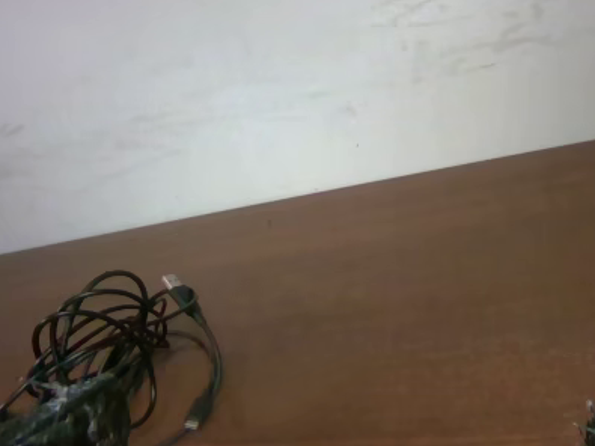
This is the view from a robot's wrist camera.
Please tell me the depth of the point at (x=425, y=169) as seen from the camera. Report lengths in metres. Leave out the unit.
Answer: 0.614
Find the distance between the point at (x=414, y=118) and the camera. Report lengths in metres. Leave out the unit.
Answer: 0.584
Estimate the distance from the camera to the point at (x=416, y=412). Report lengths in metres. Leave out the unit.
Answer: 0.297
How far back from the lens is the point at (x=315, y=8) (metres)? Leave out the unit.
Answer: 0.547
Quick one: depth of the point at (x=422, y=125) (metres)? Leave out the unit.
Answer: 0.586
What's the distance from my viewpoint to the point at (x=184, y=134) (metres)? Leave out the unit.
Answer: 0.664
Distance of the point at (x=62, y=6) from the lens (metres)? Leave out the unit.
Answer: 0.613
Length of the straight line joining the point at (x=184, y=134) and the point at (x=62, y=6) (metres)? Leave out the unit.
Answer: 0.195
